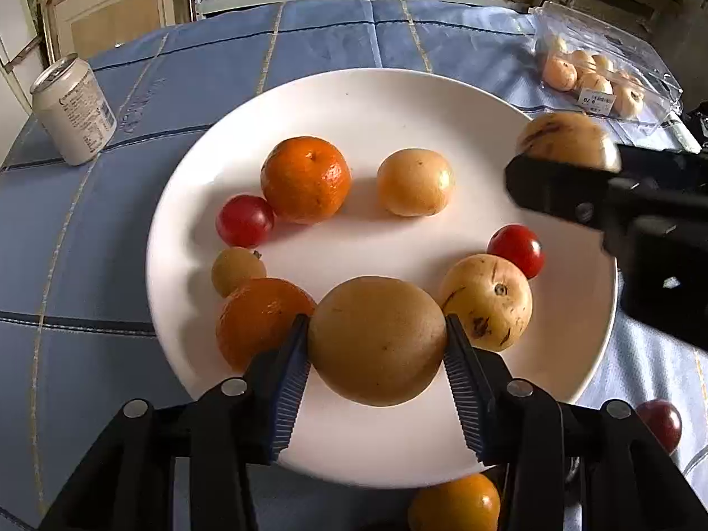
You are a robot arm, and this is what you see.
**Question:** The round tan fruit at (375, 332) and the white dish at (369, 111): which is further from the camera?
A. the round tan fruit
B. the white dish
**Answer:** B

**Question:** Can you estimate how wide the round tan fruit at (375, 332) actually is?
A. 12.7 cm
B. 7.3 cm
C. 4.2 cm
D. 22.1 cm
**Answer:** C

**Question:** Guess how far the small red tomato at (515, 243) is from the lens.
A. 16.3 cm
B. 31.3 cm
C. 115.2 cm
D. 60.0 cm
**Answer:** A

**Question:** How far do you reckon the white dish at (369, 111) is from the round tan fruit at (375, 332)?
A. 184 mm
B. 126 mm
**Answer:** A

